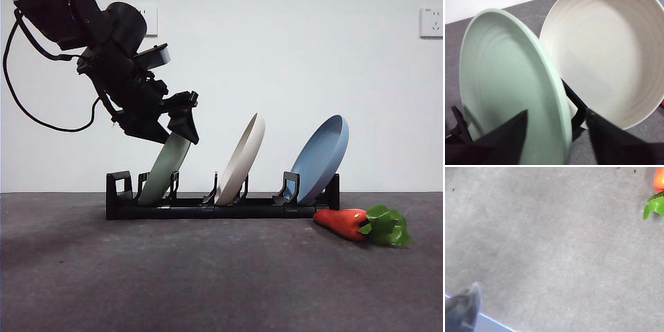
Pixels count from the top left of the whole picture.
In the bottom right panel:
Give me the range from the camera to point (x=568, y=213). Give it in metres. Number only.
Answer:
0.399
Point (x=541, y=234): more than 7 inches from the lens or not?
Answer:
yes
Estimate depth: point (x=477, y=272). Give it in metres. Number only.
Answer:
0.428
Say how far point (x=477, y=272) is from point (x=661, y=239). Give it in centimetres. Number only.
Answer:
25.9
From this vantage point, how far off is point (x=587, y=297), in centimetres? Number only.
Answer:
35.6
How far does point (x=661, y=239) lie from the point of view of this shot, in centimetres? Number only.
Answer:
34.1
